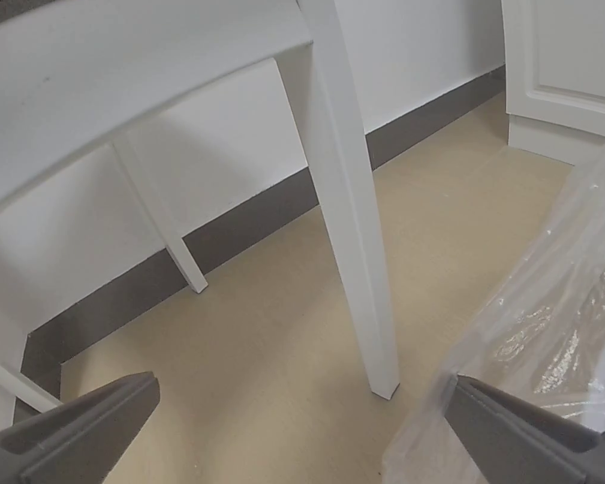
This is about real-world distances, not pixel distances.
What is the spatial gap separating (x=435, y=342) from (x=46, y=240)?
58.4 cm

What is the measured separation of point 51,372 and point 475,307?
2.288ft

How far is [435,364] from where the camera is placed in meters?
0.338

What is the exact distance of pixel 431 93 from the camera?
73.8 centimetres

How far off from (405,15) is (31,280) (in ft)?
3.017

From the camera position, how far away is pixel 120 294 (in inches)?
19.76

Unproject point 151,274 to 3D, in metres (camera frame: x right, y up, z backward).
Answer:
(-0.269, -0.060, -0.519)

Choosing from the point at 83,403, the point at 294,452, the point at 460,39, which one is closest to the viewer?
the point at 83,403

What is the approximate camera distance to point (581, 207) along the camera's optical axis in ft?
1.404

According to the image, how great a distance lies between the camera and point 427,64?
2.258 feet

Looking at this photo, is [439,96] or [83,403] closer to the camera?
[83,403]

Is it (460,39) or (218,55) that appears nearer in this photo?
(218,55)

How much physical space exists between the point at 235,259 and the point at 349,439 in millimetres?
392

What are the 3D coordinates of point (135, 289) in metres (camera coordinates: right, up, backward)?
(-0.299, -0.087, -0.513)

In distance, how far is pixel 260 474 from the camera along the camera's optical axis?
0.940ft

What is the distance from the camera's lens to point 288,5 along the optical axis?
0.100m

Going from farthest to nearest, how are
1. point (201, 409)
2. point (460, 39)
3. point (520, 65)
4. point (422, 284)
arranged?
point (460, 39) > point (520, 65) > point (422, 284) > point (201, 409)

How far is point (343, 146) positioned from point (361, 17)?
0.577 m

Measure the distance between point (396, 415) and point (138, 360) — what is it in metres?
0.398

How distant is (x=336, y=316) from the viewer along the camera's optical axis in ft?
1.420

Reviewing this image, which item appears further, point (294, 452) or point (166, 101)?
point (294, 452)

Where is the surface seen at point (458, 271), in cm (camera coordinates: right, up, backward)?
(23.0, -4.6, -43.0)

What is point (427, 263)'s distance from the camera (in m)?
0.461
